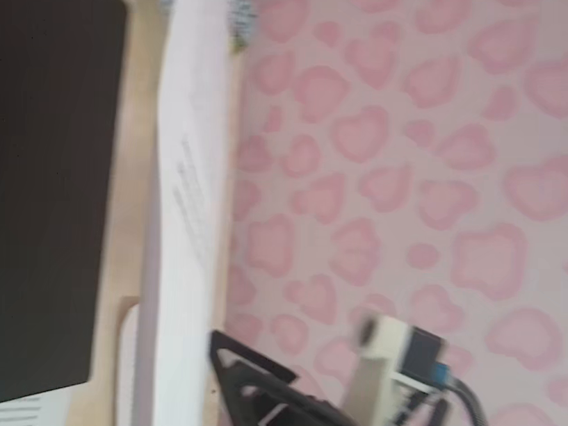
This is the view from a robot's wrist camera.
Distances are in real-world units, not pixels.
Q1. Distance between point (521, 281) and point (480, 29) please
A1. ~0.285 m.

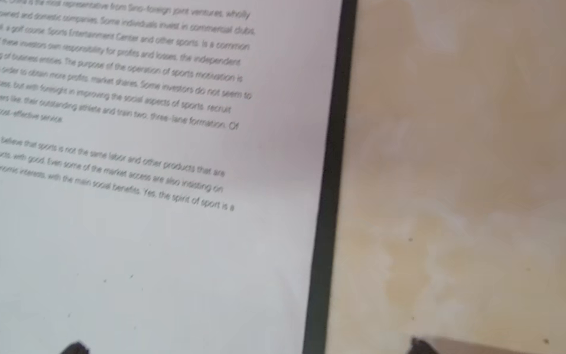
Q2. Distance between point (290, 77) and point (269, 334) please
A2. ~0.099 m.

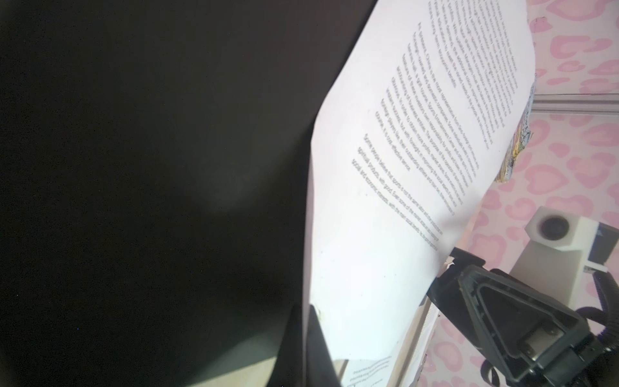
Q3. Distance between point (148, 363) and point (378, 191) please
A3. ~0.114 m.

